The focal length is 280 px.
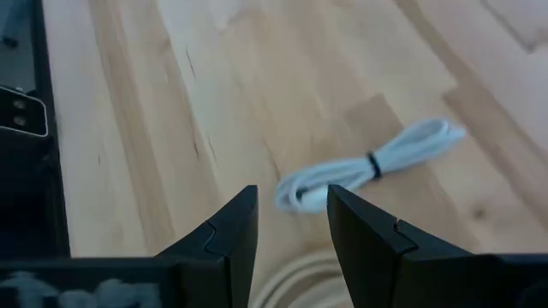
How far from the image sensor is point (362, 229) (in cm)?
8.0

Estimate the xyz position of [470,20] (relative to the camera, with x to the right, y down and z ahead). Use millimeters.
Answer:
(132, -89, 184)

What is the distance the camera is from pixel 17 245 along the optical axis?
0.780 ft

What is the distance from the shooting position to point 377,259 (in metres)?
0.073

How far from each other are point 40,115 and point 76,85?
45mm

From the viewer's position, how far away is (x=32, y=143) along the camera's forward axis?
0.243 metres

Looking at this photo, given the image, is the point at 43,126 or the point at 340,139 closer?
the point at 340,139

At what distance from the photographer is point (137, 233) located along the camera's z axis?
223 mm

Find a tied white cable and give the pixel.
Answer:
(368, 169)

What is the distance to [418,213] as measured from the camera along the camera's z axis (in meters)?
0.169

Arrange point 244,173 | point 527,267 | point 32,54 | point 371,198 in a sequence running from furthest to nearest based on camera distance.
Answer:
point 32,54 → point 244,173 → point 371,198 → point 527,267

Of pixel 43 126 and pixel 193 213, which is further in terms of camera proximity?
pixel 43 126

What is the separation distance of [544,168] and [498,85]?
5.3cm

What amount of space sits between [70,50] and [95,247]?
209mm

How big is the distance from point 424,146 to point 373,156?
28 millimetres

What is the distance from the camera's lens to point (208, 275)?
4.5 centimetres

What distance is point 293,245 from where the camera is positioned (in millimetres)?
186

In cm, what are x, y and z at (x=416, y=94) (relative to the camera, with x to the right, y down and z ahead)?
(9.5, -3.9, 18.3)
